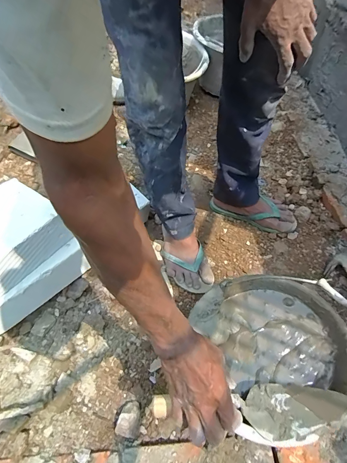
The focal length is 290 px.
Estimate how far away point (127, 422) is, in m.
0.598
